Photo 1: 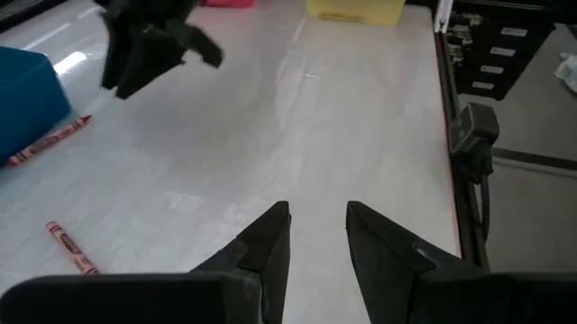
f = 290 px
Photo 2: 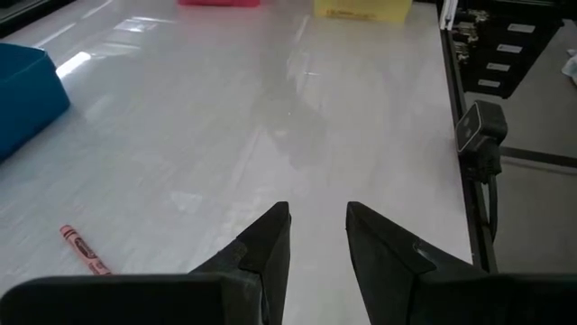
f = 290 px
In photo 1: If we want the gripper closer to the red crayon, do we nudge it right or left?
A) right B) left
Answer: B
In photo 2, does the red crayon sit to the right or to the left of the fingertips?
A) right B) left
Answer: B
